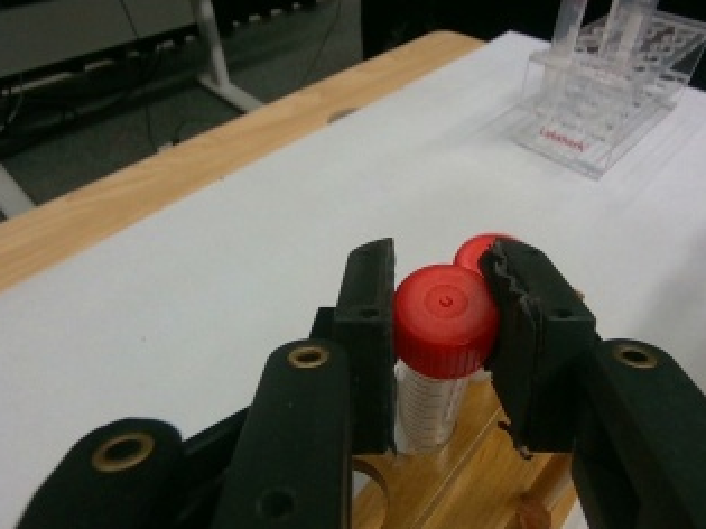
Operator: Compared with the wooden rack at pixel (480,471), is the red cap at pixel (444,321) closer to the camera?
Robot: yep
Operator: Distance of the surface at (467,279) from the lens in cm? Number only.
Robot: 8.8
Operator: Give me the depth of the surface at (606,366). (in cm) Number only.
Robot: 6.5
